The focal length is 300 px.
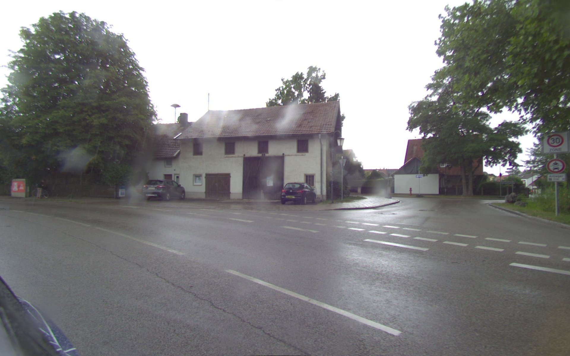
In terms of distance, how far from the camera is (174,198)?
956 inches

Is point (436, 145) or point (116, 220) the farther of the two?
point (436, 145)

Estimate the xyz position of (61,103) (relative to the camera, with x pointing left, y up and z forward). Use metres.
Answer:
(15.24, 4.93, 20.60)

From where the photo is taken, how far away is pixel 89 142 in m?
26.4

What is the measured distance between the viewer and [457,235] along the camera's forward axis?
7.88m

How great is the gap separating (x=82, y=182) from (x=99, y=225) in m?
17.5

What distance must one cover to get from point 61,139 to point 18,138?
3637mm

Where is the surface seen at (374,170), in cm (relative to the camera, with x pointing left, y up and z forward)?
(-2260, 154, 7130)

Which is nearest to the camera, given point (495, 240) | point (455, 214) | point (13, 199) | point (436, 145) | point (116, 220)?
point (495, 240)

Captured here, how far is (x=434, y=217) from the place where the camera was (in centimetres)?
1186

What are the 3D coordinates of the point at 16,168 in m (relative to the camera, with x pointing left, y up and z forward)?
(21.92, 0.73, 24.56)

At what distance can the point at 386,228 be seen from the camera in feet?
29.7

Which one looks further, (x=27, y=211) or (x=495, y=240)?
(x=27, y=211)

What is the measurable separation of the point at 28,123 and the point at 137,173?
26.0 ft

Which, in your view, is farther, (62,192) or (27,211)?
(62,192)

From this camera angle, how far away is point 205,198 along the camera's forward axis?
2613 centimetres

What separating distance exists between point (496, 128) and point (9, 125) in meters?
45.0

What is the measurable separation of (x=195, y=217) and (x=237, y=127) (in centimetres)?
1584

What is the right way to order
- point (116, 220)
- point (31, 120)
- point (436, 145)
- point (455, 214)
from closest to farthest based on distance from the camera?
1. point (116, 220)
2. point (455, 214)
3. point (31, 120)
4. point (436, 145)

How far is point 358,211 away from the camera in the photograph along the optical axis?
51.0 ft

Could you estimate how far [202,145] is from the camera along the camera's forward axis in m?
26.5

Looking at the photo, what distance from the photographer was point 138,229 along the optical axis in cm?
944

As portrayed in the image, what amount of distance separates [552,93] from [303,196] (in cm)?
1260
